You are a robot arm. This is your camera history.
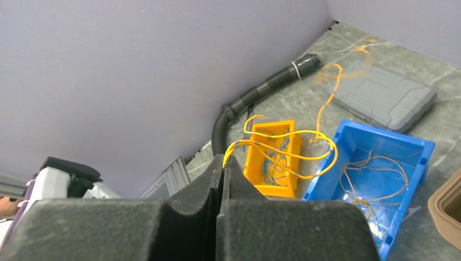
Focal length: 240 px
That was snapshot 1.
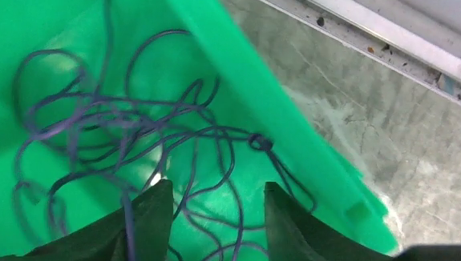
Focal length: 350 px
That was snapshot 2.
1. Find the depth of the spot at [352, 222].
Roughly 10.3 cm.
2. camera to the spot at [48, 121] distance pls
Roughly 16.8 cm.
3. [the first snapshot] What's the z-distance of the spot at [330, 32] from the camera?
Roughly 74.2 cm.
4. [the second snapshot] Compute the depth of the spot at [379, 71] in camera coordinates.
Roughly 16.9 cm.
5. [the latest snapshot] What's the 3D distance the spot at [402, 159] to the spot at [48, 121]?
Roughly 17.9 cm.
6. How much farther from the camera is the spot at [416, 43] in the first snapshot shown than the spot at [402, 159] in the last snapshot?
37.2 cm.
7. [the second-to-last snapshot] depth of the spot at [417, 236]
Roughly 41.9 cm.
